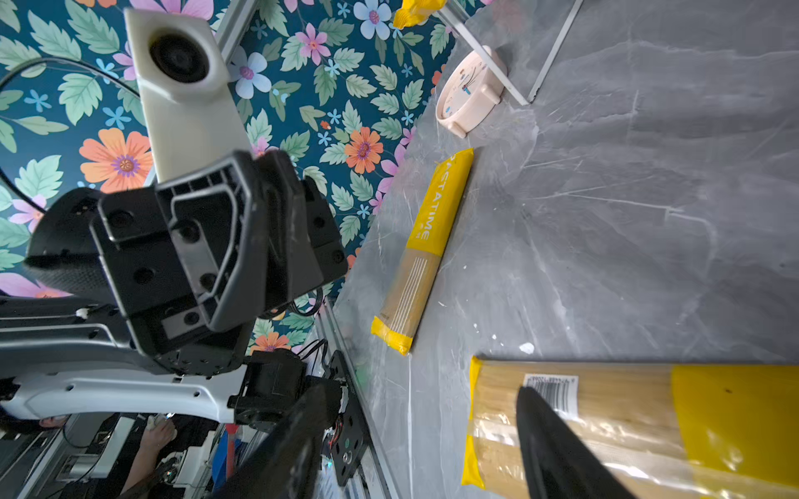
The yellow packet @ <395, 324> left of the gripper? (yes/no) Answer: yes
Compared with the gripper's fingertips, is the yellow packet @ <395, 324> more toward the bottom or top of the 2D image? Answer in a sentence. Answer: The yellow packet @ <395, 324> is nearer the top of the 2D image than the gripper's fingertips.
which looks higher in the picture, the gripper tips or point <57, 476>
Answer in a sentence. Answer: The gripper tips are higher in the picture.
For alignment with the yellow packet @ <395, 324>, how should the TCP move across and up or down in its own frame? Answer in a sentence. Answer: The alignment correction needed for the yellow packet @ <395, 324> in the gripper's frame is 2.5cm left and 16.9cm down.
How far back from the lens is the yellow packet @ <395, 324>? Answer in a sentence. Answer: The yellow packet @ <395, 324> has a depth from the camera of 36.6cm.
